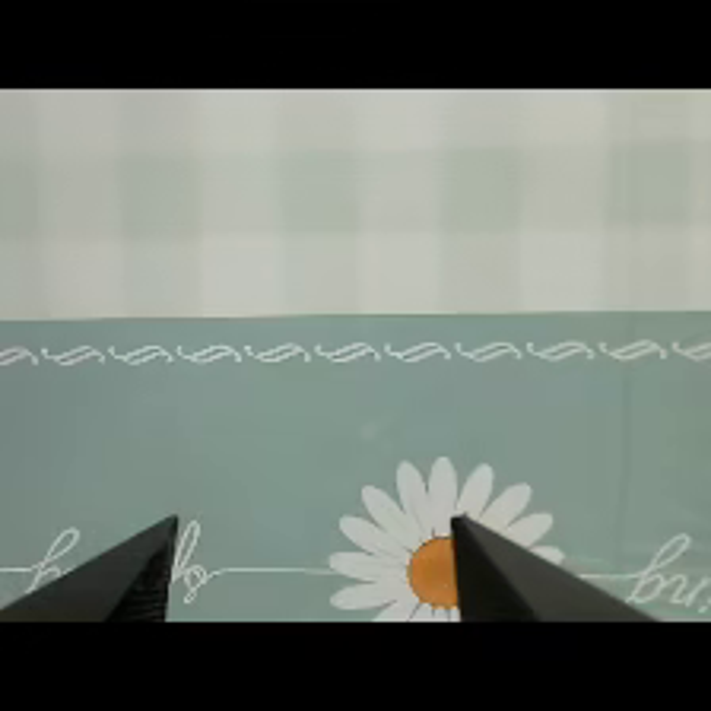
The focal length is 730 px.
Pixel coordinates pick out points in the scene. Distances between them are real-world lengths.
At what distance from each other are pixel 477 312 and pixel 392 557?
138 millimetres

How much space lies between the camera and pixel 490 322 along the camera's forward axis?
1.228 feet

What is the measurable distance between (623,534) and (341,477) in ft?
0.500

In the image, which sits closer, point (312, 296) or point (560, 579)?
point (560, 579)

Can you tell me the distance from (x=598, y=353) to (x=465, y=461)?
0.088 m

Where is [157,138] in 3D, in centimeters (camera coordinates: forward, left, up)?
(36.9, 7.7, 13.1)

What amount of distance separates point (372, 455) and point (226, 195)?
15.5 centimetres

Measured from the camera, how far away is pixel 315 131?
1.201ft

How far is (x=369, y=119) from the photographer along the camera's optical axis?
0.365 m

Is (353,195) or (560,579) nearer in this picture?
(560,579)

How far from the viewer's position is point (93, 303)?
38.2cm

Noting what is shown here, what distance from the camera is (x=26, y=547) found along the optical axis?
1.321ft

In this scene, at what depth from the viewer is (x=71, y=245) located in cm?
37.8

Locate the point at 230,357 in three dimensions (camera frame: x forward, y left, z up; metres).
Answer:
(0.382, 0.041, 0.020)

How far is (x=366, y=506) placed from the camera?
390mm

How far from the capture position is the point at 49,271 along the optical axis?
0.380m

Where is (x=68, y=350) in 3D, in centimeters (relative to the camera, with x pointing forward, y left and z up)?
(38.5, 12.7, 2.3)

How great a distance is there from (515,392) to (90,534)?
242 millimetres

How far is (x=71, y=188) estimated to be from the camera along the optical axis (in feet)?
1.228

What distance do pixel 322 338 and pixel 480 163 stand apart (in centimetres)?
11.8

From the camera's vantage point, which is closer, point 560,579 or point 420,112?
point 560,579
